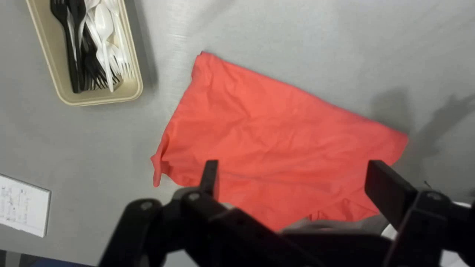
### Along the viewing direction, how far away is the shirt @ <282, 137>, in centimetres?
47.6 cm

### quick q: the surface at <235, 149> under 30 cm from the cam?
no

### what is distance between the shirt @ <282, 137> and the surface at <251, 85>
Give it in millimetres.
105 mm

